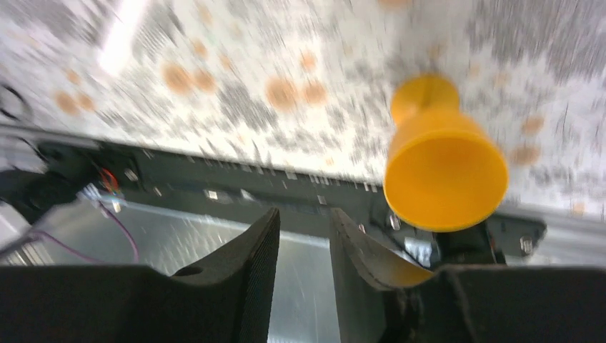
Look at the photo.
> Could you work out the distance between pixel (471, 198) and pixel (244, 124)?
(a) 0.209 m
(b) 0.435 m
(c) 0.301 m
(c)
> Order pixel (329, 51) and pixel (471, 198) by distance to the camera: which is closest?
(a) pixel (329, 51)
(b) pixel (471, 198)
(b)
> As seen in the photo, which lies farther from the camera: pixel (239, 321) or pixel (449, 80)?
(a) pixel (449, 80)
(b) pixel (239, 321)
(a)
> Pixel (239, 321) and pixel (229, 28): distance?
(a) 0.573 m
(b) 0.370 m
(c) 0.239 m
(b)
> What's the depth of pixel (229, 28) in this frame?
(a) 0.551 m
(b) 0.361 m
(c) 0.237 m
(b)
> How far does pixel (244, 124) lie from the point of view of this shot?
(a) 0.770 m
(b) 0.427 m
(b)
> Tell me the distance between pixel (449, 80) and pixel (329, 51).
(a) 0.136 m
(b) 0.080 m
(a)
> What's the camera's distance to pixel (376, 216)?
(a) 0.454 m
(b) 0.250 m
(a)
